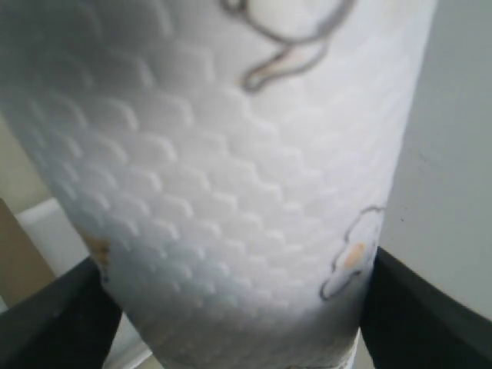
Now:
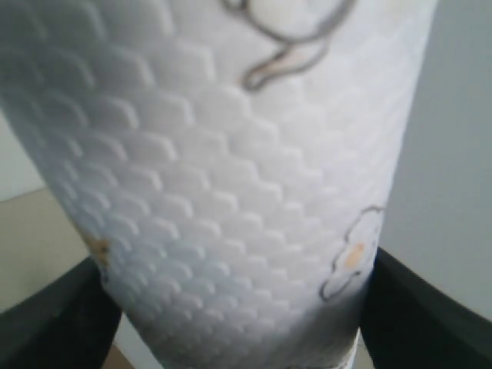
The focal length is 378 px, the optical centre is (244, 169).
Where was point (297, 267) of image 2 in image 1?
moved
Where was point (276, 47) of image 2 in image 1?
moved
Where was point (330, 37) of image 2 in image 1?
moved
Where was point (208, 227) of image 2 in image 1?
moved
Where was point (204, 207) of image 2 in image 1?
moved
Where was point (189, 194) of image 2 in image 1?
moved
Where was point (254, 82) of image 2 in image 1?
moved
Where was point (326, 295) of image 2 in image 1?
moved
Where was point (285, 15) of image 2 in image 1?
moved
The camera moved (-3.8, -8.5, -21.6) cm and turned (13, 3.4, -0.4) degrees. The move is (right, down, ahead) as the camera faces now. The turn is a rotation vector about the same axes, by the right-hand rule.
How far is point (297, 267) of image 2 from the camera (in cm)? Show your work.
Same point in image 1: it moved, so can't triangulate
Estimated depth ≈ 7.2 cm
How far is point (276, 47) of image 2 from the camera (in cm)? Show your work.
Same point in image 1: it moved, so can't triangulate
Estimated depth ≈ 4.9 cm
